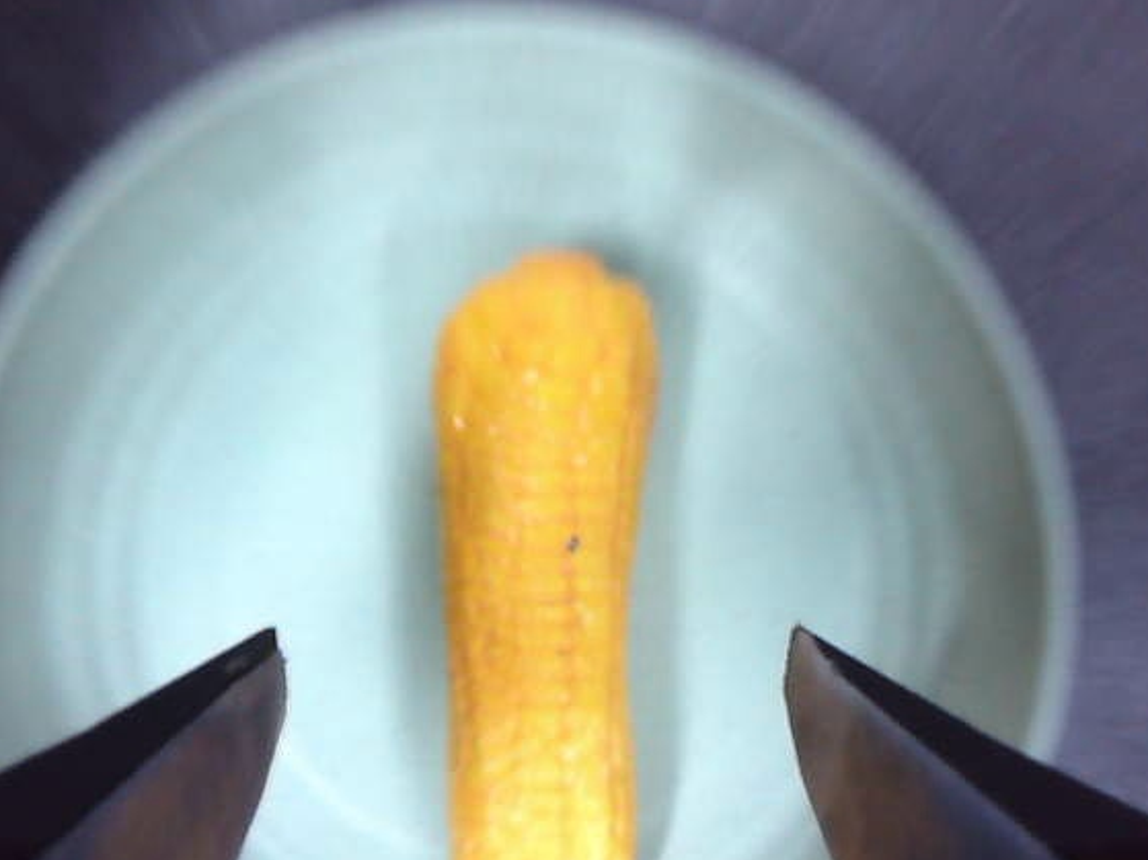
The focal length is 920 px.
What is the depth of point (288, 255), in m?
0.186
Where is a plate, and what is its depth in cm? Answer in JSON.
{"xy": [134, 454], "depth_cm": 18.8}
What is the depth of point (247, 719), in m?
0.114
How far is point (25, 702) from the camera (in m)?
0.177
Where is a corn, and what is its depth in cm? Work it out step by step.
Pixel: (534, 674)
Opposite edges: (446, 604), (629, 604)
Span in the image = 629 − 446 = 183 px
Real span ≈ 3.2 cm
Depth = focal length × real span / span in the image = 920 × 3.2 / 183 = 16.1 cm
